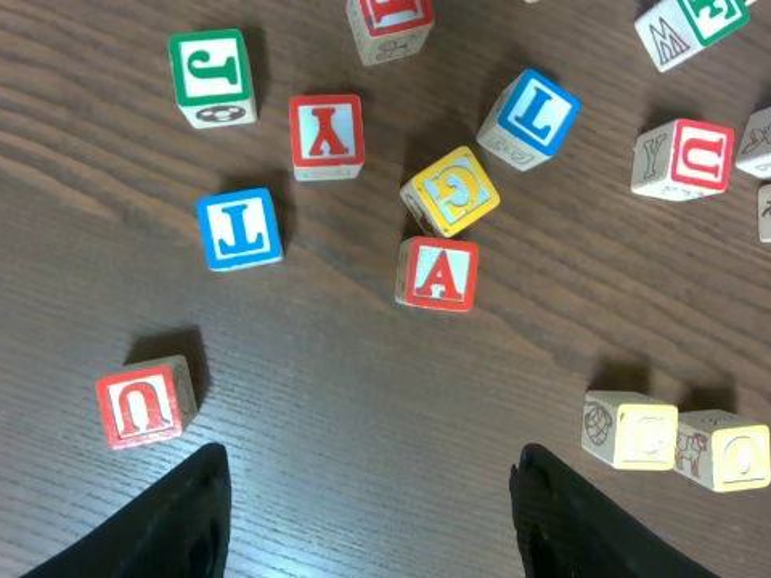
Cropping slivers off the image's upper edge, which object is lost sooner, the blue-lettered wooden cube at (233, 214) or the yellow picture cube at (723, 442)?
the blue-lettered wooden cube
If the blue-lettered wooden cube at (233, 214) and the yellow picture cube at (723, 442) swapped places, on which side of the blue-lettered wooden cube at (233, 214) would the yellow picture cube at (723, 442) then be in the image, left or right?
left
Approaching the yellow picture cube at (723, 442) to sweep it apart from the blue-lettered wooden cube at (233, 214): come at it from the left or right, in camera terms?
left
